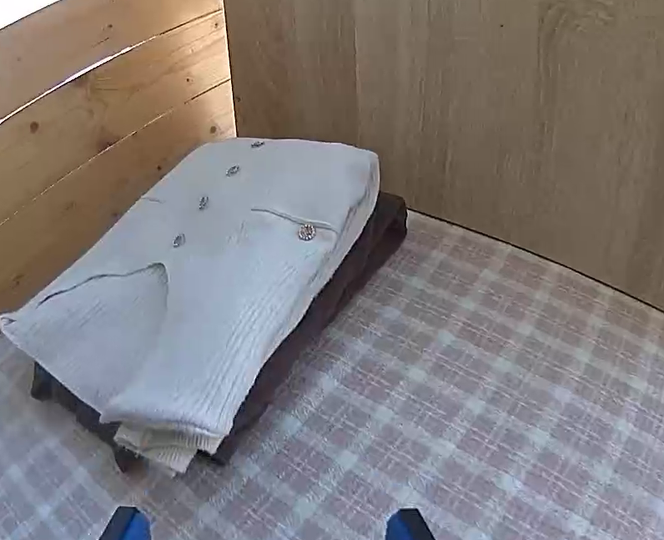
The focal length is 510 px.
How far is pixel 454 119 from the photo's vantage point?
1.333 feet

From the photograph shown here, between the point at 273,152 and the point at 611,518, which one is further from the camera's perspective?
the point at 273,152

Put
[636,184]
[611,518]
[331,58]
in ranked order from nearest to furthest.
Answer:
[611,518]
[636,184]
[331,58]

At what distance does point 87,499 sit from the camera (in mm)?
320

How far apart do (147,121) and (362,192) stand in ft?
1.018

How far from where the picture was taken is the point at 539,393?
346 mm

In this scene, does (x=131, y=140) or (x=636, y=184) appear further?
(x=131, y=140)

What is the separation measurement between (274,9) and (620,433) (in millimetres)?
452

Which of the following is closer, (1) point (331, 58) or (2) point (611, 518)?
(2) point (611, 518)

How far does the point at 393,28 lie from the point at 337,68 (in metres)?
0.069

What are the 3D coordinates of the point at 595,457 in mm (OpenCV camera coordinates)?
(180, 113, 296)

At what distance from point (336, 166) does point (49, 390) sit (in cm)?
31.6

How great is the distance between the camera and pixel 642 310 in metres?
0.390

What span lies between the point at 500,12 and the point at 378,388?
301mm

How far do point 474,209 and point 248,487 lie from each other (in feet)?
0.948

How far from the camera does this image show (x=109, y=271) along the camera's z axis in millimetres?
410

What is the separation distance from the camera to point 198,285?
1.214 ft

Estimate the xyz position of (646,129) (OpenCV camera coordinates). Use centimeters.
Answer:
(22.9, -11.4, 31.6)

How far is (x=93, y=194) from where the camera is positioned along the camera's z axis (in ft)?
1.734

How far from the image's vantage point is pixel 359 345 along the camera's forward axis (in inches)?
15.87

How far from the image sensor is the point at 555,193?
15.05 inches

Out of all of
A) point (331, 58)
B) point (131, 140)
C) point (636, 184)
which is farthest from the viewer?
point (131, 140)

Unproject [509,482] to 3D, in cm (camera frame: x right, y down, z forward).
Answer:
(11.7, 12.9, 29.5)
